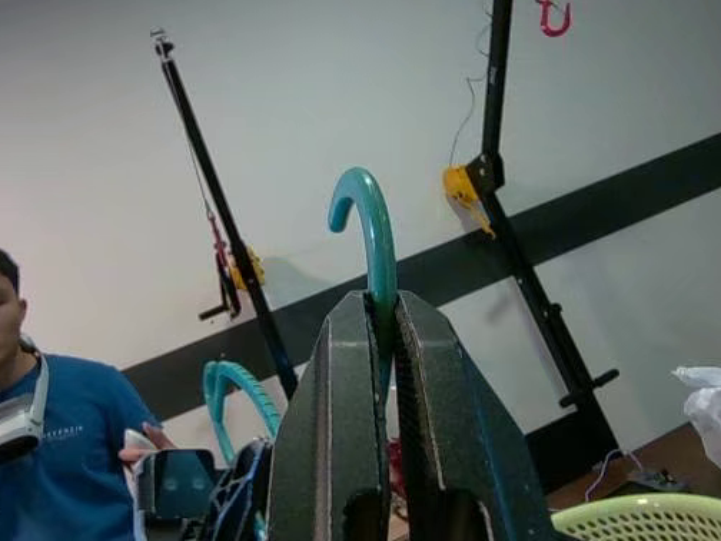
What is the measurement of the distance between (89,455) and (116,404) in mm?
109

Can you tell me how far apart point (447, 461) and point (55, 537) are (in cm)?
121.2

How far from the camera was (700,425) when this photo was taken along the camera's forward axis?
80.7cm

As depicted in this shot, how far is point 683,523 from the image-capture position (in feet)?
2.009

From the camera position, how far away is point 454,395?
78 mm

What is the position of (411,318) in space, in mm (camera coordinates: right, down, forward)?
(8, 8, 94)

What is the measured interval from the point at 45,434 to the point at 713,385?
110.2 centimetres

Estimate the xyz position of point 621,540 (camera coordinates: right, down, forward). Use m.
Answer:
(0.280, 0.289, 0.649)

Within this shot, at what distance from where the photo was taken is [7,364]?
1.076m

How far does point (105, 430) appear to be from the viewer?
1151 mm

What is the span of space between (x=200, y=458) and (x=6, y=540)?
3.091 feet

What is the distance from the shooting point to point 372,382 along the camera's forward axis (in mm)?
77

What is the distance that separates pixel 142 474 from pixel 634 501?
547 mm

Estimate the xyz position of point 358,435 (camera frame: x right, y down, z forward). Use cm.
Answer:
(0.0, 1.9, 6.9)

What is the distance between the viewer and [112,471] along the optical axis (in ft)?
3.758

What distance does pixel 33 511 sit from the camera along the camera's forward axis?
104.3cm

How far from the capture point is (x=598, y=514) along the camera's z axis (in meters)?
0.669
